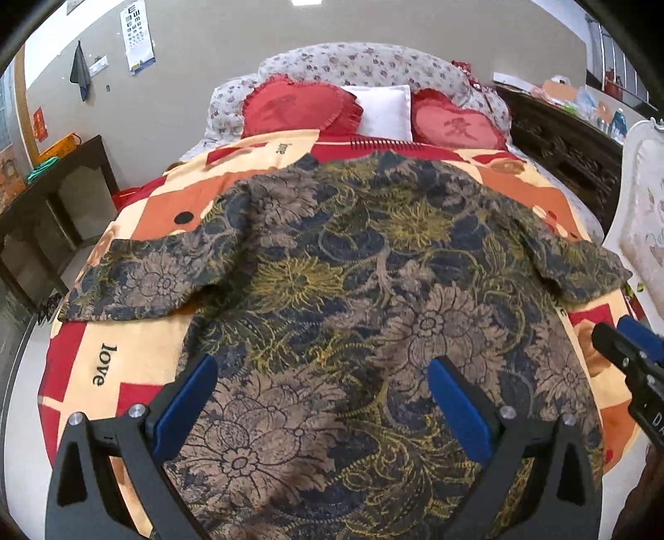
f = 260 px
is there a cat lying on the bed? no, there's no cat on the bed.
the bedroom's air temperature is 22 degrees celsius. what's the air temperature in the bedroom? 22 degrees celsius
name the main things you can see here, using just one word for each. shirt, bed, pillows, blanket, calendar, table, chair, gripper
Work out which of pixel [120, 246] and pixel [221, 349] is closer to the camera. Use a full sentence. In this photo, of pixel [120, 246] and pixel [221, 349], the one closer to the camera is pixel [221, 349].
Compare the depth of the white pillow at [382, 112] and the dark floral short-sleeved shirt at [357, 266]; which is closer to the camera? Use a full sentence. Of the two, the white pillow at [382, 112] and the dark floral short-sleeved shirt at [357, 266], the one nearest the camera is the dark floral short-sleeved shirt.
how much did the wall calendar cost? can't tell from the photo
